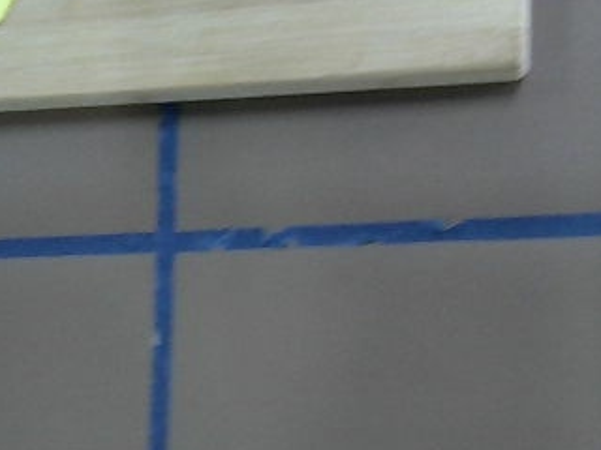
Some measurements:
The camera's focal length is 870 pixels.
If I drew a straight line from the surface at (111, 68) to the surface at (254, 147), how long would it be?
I get 78 millimeters.
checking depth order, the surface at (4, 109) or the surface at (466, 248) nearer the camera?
Looks like the surface at (466, 248).
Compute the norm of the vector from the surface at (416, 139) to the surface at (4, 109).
Close to 205 millimeters.
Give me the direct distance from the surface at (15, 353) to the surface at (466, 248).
Close to 222 millimeters.
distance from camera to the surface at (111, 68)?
418 millimeters.
